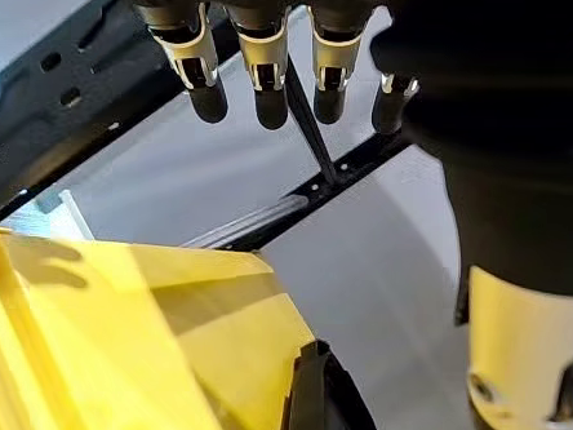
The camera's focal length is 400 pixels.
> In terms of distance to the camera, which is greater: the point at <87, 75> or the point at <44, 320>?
point at <87, 75>
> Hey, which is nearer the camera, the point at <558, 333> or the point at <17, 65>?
point at <558, 333>
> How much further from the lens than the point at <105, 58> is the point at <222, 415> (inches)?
1.7
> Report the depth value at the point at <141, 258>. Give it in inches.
12.7
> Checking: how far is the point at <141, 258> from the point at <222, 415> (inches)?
5.3
